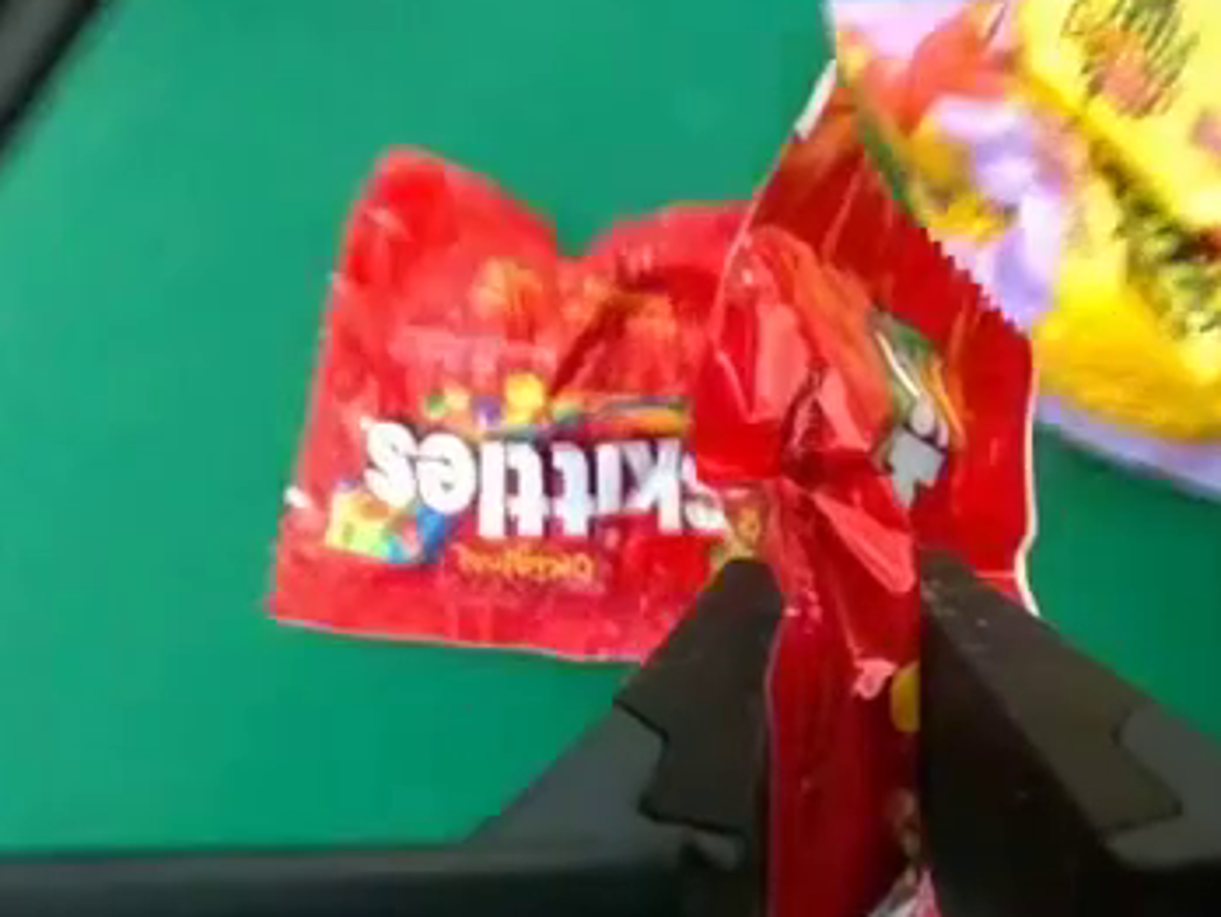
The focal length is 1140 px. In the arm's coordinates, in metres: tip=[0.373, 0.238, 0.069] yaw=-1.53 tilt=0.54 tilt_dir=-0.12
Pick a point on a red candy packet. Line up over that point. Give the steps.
Red candy packet: at (855, 439)
Going straight down, the gripper lands at: (832, 624)
Gap right in the picture ≈ 0.000 m
Gap up in the picture ≈ 0.015 m
Picture right, in the arm's axes = (cos(yaw), sin(yaw)) = (cos(-1.53), sin(-1.53)) = (0.041, -0.999)
Picture up, in the arm's axes = (-sin(yaw), cos(yaw)) = (0.999, 0.041)
Move = gap right × picture right + gap up × picture up = 0.000 × (0.041, -0.999) + 0.015 × (0.999, 0.041) = (0.015, 0.001) m
New position = tip + move = (0.373, 0.238) + (0.015, 0.001) = (0.388, 0.239) m
Distance to move = √(0.015² + 0.001²) = 0.015 m
Lined up before moving (within 0.02 m)? 0.015 < 0.02, so yes
